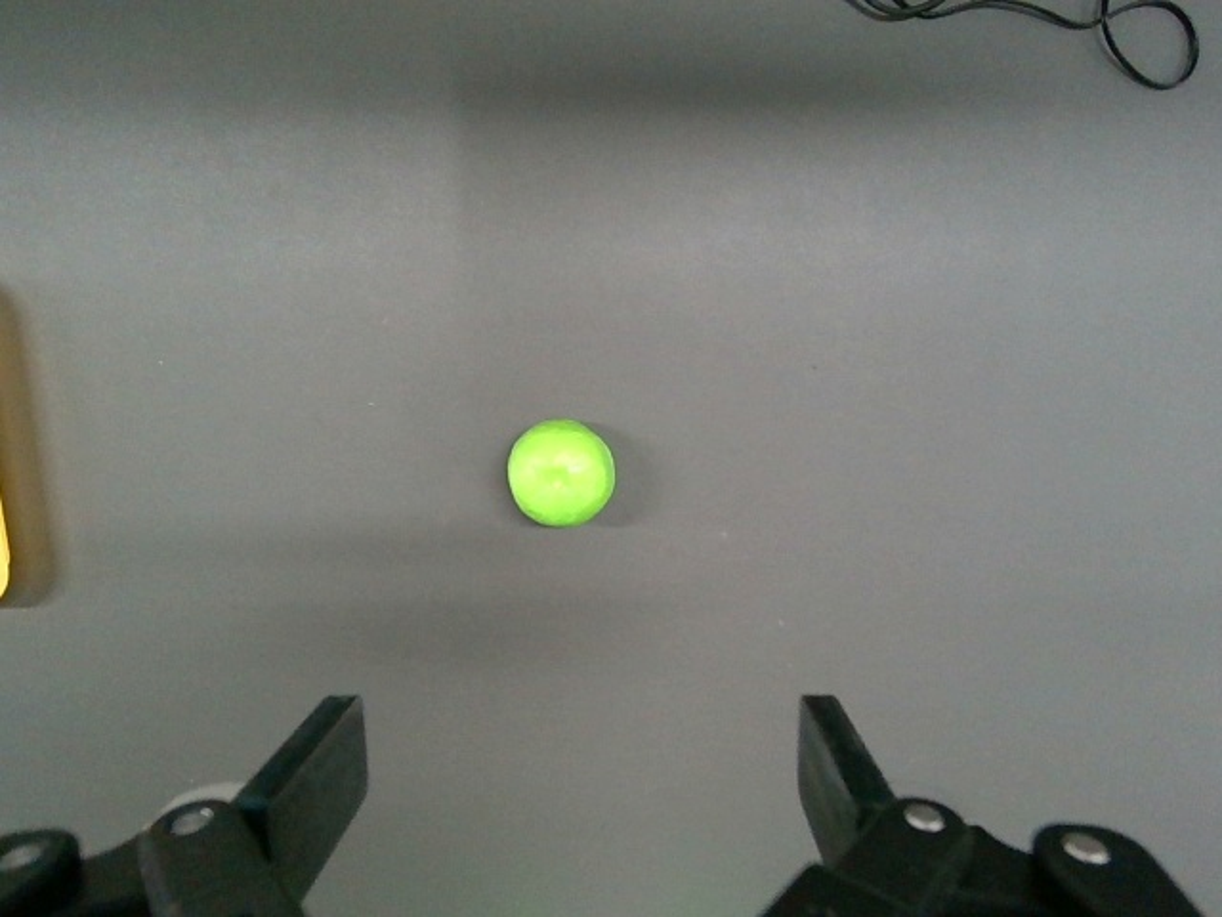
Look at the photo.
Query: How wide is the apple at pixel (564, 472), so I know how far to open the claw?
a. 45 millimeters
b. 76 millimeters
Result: b
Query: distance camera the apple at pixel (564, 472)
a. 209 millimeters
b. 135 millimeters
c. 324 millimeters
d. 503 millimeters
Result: d
